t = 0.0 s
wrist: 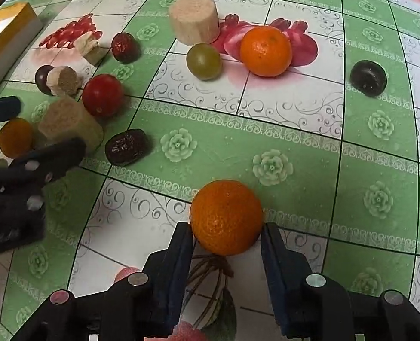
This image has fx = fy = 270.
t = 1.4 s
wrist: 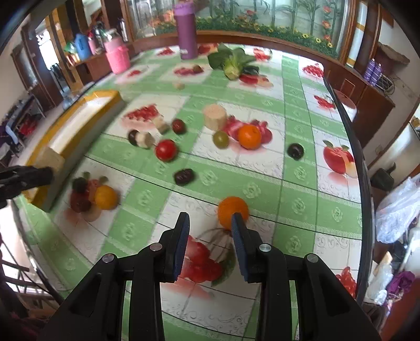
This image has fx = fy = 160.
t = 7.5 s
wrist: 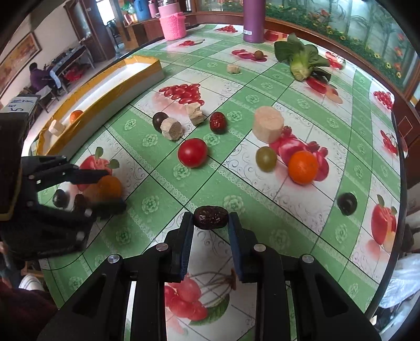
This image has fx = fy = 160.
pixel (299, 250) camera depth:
5 inches
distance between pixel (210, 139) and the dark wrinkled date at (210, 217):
4 inches
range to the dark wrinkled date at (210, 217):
4 inches
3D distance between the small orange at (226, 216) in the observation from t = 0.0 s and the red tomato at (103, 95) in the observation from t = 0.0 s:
4 inches
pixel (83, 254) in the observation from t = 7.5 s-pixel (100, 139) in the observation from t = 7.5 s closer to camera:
pixel (83, 254) in the observation from t = 7.5 s
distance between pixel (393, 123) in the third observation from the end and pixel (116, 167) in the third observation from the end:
7 inches
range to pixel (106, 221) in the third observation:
6 inches
